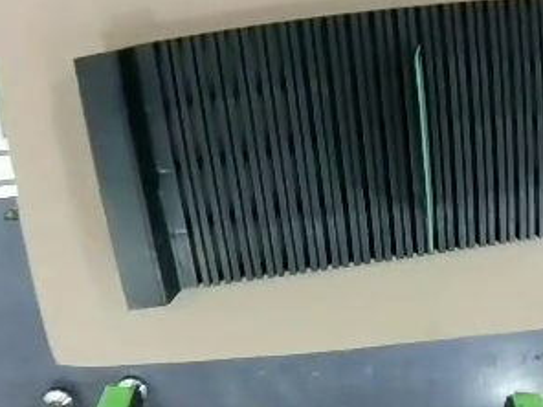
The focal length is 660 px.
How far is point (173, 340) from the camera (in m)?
0.508
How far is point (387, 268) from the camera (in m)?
0.500
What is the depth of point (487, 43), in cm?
42.9
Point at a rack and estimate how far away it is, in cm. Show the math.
Position in the image: (274, 156)
Opposite edges: (401, 8), (441, 252)
Span in pixels = sqrt((441 - 401)^2 + (252 - 8)^2) = 247 px
Actual span: about 17.8 cm
Distance from the camera = focal length * actual span / span in pixels = 660 * 17.8 / 247 = 47.6 cm
